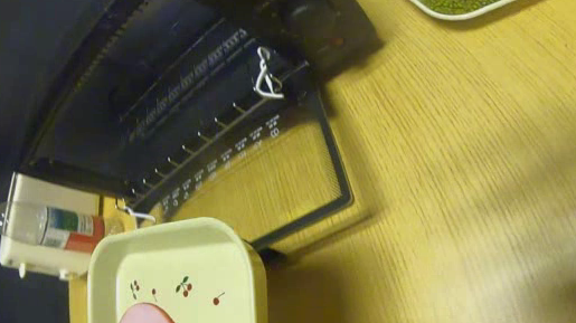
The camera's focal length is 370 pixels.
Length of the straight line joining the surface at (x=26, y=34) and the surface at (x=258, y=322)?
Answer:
approximately 70 centimeters
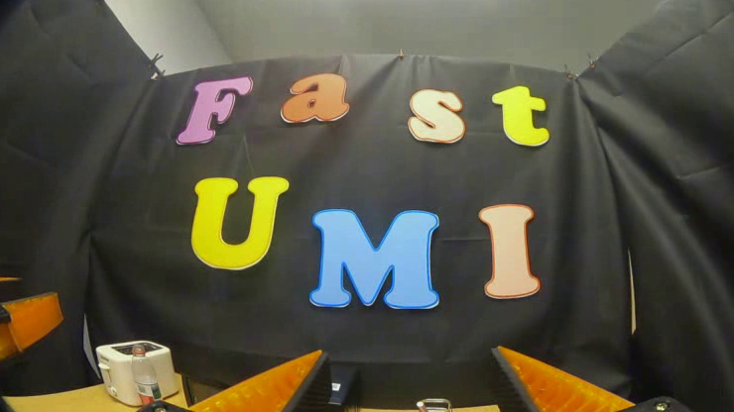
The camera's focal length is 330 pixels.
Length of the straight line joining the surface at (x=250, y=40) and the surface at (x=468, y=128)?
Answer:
approximately 226 centimeters
